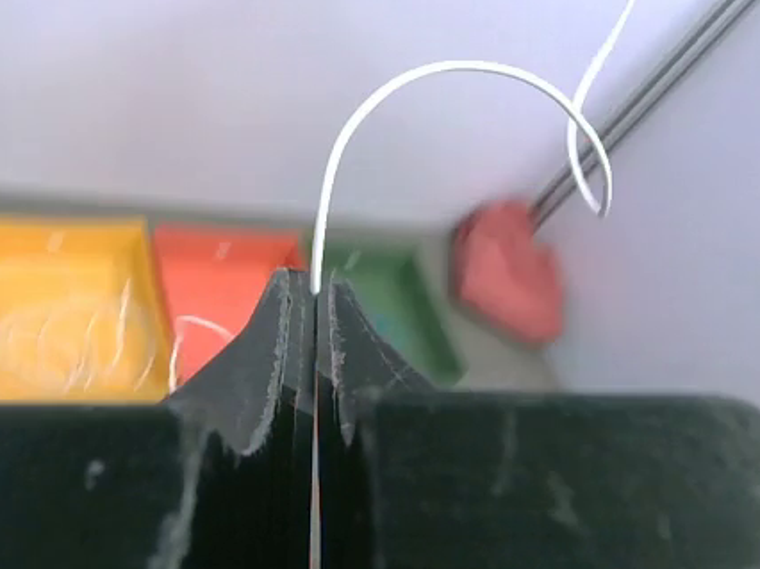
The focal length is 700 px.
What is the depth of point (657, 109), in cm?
97.1
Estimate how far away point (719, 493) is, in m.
0.031
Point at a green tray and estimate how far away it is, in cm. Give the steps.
Location: (388, 280)
Edge pixels: (349, 243), (459, 357)
Apparent size = √((459 - 349)² + (357 - 243)²) = 158 px
Real size ≈ 20.1 cm
Depth = focal length × real size / apparent size = 700 × 20.1 / 158 = 89.1 cm
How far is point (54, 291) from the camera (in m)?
0.734
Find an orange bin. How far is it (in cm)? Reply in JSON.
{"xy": [213, 270], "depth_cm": 84.9}
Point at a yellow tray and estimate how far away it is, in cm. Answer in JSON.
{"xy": [63, 293], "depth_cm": 73.6}
